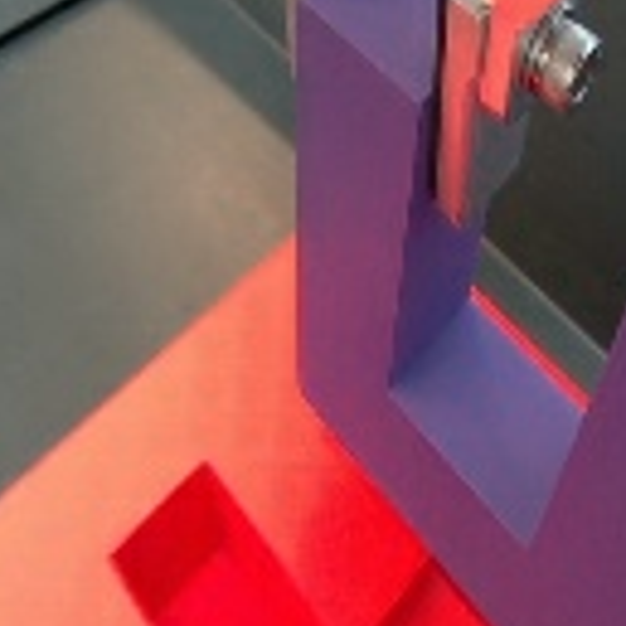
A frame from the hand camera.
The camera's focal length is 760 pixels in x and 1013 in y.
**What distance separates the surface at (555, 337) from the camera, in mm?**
Somewhere near 314 mm.

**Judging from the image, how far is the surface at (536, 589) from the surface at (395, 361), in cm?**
4.8 cm or so.

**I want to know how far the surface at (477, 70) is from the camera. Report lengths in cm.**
11.4 cm from the camera.

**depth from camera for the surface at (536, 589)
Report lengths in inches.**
Maybe 6.3 in.

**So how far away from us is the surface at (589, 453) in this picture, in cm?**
Close to 13.2 cm.

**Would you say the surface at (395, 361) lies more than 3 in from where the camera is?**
yes

